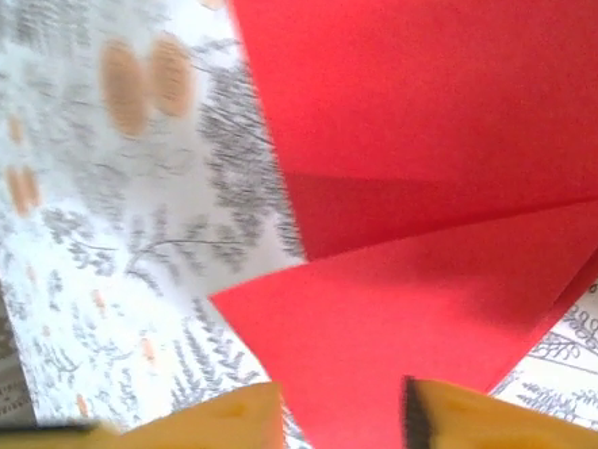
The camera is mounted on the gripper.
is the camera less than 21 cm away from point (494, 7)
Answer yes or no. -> Yes.
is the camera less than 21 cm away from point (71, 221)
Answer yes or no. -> No.
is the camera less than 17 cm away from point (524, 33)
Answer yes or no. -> Yes.
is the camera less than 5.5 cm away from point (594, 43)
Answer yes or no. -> No.
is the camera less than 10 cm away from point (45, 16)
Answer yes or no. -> No.
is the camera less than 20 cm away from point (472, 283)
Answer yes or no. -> Yes.
